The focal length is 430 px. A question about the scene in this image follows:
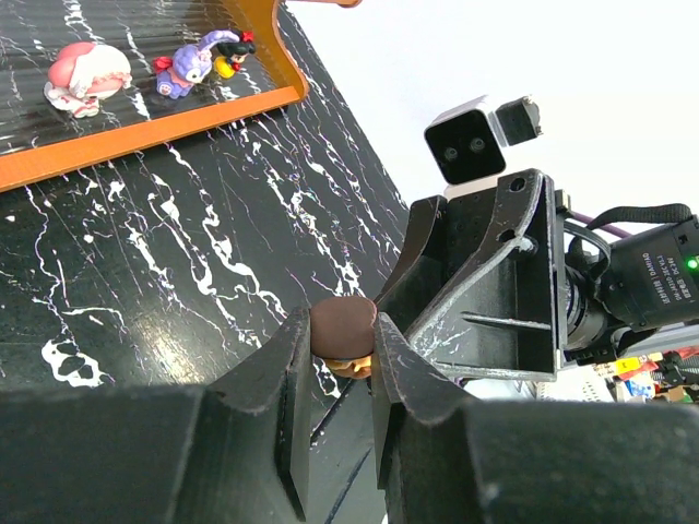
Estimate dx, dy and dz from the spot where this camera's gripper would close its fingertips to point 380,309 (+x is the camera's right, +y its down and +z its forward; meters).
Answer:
(0.015, 0.000, 0.042)

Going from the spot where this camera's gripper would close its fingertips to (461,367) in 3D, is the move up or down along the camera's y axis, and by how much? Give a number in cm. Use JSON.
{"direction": "down", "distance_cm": 2.0}

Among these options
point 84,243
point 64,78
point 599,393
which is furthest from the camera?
point 599,393

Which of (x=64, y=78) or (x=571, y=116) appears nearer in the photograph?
(x=64, y=78)

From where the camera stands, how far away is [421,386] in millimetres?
82

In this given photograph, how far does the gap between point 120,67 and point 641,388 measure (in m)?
1.45

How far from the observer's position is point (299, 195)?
0.54 metres

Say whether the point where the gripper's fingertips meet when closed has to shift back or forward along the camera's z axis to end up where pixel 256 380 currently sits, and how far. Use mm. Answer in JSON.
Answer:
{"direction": "back", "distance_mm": 65}

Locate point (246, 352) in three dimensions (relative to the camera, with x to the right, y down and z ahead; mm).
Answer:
(-97, 80, 395)

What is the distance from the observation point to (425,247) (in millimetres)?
221

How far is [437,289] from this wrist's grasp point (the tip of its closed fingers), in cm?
8.8

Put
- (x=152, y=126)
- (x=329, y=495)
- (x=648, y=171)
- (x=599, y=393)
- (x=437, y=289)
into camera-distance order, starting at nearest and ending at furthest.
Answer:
(x=437, y=289) < (x=152, y=126) < (x=329, y=495) < (x=648, y=171) < (x=599, y=393)

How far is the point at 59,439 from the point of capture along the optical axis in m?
0.03

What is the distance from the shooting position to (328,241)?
0.55 m

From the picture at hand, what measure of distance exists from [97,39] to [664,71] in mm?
687

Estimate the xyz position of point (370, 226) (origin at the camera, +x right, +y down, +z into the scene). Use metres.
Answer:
(0.029, -0.059, 0.635)

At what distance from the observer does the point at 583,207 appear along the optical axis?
69.2 cm

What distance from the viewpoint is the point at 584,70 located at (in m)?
0.60

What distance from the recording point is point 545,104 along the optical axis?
64.5 centimetres

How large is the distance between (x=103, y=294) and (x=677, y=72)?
729 millimetres

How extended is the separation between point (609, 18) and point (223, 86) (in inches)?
20.43

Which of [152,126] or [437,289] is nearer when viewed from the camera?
[437,289]

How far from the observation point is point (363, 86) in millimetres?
741

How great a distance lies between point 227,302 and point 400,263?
9.03 inches

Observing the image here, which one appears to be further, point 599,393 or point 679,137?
point 599,393

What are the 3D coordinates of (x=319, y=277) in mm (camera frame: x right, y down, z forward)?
(-38, 14, 509)

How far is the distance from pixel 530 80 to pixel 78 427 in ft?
2.40
